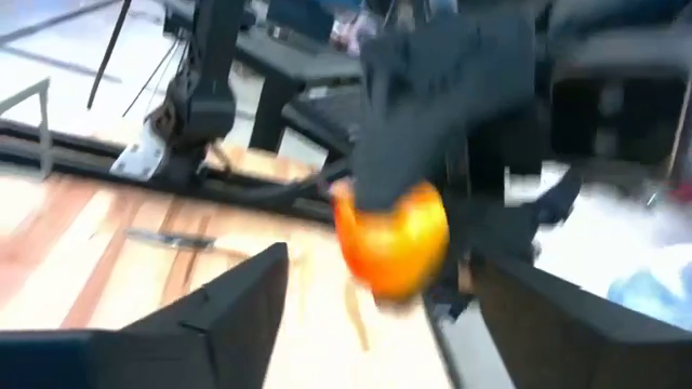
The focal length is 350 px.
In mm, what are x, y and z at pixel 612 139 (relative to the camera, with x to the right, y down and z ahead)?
(102, -22, 134)

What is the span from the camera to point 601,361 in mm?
59

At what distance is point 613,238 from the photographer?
3.038 m

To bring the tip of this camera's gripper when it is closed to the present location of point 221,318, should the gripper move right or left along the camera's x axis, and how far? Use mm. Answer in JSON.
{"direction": "left", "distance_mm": 33}

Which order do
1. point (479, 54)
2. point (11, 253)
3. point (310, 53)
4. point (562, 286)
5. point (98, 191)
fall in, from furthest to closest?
point (310, 53) > point (98, 191) > point (11, 253) > point (479, 54) > point (562, 286)

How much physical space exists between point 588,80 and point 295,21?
0.927 metres

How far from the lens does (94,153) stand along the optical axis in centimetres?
48.2

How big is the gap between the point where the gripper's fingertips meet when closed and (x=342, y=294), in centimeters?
37.1

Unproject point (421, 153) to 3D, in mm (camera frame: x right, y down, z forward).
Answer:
(19, -11, 91)

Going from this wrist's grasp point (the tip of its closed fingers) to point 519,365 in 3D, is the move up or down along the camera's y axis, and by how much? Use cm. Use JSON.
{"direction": "down", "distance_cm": 2.1}

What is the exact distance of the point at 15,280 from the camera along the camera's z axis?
32.6 cm

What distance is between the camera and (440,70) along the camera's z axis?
0.116 m

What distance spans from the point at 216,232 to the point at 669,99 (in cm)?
45.8

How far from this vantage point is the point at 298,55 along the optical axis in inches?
31.52

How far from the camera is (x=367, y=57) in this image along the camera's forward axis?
0.128 metres

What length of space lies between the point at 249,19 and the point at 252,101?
2309 millimetres

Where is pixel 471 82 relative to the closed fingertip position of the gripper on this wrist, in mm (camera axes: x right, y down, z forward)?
(29, -56, 1)

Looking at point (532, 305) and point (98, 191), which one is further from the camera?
point (98, 191)

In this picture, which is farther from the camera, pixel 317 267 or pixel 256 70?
pixel 256 70

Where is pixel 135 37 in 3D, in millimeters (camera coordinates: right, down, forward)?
(-1918, -1442, 3111)

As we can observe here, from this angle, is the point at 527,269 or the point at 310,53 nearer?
the point at 527,269

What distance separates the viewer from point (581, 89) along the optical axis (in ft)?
0.436

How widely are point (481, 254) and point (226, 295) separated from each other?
70 millimetres

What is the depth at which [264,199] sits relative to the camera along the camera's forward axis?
523 mm

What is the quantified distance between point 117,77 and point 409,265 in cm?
297.6

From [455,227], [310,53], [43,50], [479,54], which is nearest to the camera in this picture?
[479,54]

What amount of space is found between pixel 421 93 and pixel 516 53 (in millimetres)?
32
